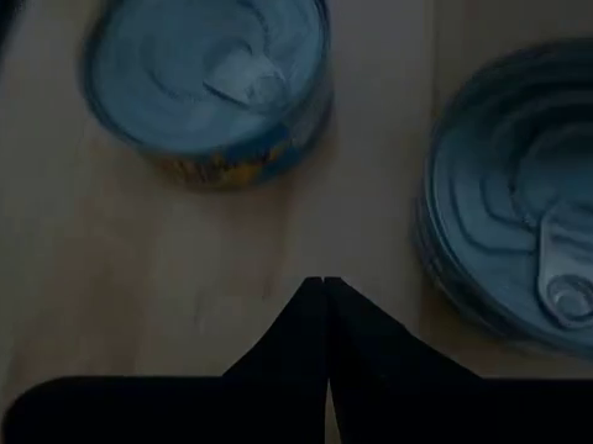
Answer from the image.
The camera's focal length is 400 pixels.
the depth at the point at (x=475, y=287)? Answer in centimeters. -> 10 cm
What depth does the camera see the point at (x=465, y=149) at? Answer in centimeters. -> 11 cm
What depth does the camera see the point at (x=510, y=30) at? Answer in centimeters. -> 15 cm
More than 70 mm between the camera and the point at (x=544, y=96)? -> Yes
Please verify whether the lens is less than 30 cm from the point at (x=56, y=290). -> Yes
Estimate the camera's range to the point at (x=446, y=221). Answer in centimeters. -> 11 cm
